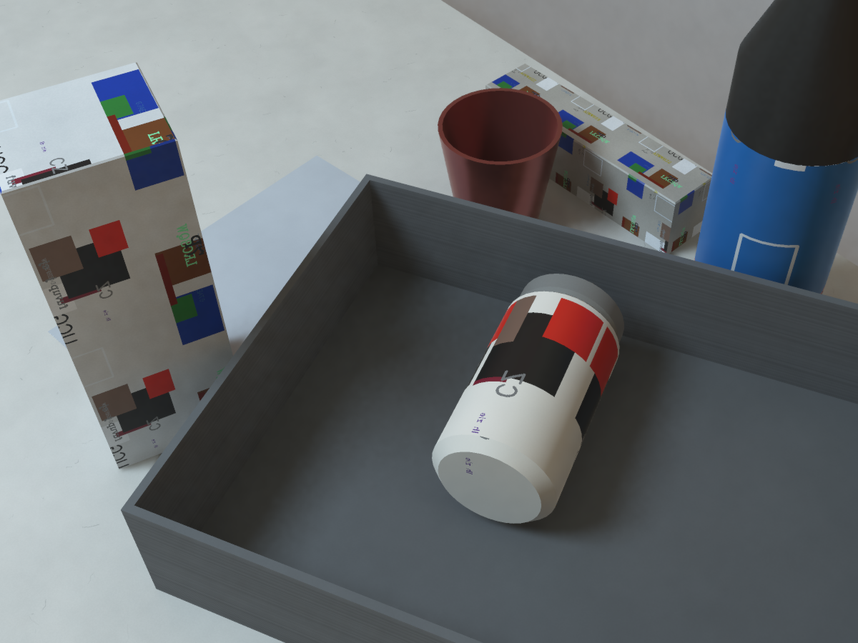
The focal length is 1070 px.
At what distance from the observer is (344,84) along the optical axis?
0.849 meters

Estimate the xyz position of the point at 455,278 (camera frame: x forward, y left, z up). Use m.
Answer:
(0.684, -0.017, 0.027)

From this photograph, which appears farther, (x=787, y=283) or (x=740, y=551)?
(x=787, y=283)

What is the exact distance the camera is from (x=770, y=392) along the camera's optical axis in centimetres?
62.4

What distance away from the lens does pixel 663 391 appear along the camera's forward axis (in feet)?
2.057

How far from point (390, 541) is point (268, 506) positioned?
0.233ft

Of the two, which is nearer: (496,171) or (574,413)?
(574,413)

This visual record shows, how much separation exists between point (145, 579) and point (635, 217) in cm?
38.1

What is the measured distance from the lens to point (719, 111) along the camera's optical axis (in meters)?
1.071

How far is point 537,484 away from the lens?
1.728 ft

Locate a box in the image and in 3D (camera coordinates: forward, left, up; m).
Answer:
(619,167), at (0.698, -0.124, 0.100)

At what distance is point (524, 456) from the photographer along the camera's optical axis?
52.2 cm

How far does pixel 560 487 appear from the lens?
1.769 ft

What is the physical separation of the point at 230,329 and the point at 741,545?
0.330 m

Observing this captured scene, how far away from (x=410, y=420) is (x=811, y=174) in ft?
0.833

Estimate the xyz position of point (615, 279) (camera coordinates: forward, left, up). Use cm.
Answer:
(62.6, -10.9, 2.4)

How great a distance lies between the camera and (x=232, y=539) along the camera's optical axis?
1.869 ft

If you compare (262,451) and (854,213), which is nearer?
(262,451)
